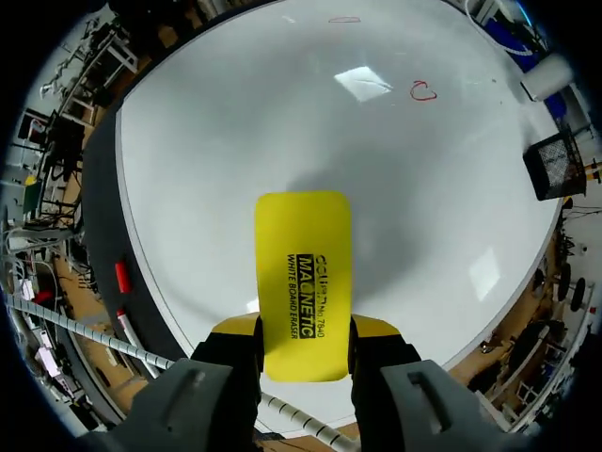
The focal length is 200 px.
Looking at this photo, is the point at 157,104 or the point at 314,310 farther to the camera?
the point at 157,104

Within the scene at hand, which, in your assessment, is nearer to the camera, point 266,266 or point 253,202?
point 266,266

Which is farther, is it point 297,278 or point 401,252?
point 401,252

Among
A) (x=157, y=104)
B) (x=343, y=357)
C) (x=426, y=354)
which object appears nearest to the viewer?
(x=343, y=357)

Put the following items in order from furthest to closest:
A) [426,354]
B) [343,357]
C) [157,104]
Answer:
[157,104] → [426,354] → [343,357]

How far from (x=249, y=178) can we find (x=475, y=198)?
208 mm

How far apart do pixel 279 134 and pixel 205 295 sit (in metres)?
0.154

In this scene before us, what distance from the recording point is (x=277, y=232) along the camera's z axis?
3.51 inches

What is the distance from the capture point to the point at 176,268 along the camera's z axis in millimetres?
158

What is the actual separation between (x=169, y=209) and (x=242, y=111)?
11.8 cm

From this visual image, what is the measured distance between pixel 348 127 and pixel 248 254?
0.133 meters

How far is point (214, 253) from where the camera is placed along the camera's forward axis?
154 millimetres

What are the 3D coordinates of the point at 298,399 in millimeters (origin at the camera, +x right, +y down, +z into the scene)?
(-7, 167, 143)

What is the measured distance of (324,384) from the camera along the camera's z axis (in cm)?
14.2

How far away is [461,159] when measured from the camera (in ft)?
0.452

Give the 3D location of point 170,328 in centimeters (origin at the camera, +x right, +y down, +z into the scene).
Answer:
(-14.5, 10.5, 15.7)

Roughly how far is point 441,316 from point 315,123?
8.01 inches

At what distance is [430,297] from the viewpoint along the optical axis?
0.452ft

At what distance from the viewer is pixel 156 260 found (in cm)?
16.1

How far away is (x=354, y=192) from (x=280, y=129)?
8.2 cm

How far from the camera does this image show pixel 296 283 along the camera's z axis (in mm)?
88

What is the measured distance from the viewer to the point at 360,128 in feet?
0.482

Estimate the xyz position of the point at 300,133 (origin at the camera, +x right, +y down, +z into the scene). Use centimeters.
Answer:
(-0.5, -8.1, 15.1)
